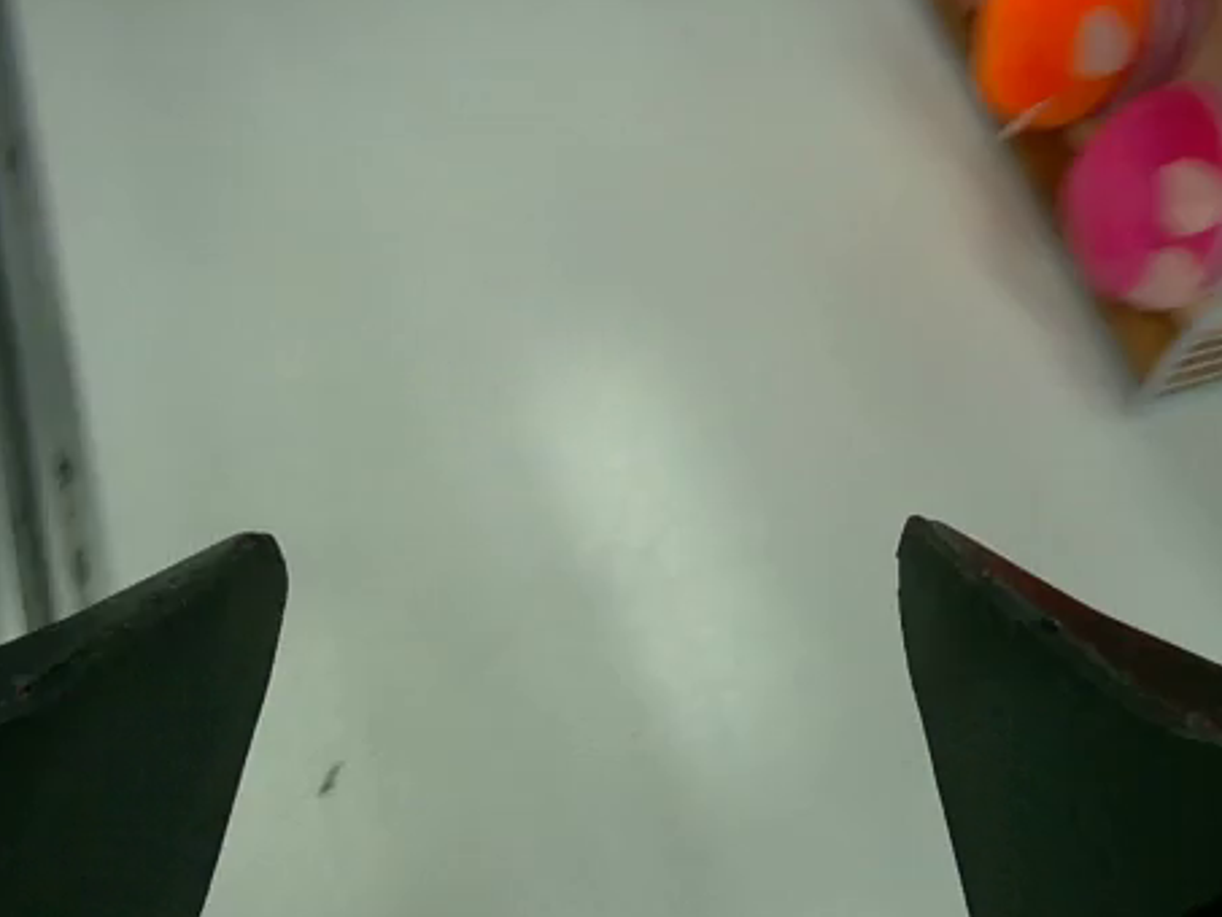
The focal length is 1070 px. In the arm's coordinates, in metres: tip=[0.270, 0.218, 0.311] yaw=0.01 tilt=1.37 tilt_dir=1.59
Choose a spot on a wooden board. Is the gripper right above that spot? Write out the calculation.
Wooden board: pixel (1145, 335)
Where the gripper would land: (669, 832)
Offset right in the picture ~ 0.215 m
Offset up in the picture ~ 0.196 m
Picture right, in the arm's axes = (cos(yaw), sin(yaw)) = (cos(0.01), sin(0.01)) = (1.000, 0.010)
Picture up, in the arm's axes = (-sin(yaw), cos(yaw)) = (-0.010, 1.000)
Move = offset right * picture right + offset up * picture up = 0.215 * (1.000, 0.010) + 0.196 * (-0.010, 1.000) = (0.213, 0.198) m
New position = tip + move = (0.270, 0.218) + (0.213, 0.198) = (0.483, 0.416) m
Length of the move = sqrt(0.213**2 + 0.198**2) = 0.291 m
Lined up (within 0.02 m)? 0.291 >= 0.02, so no
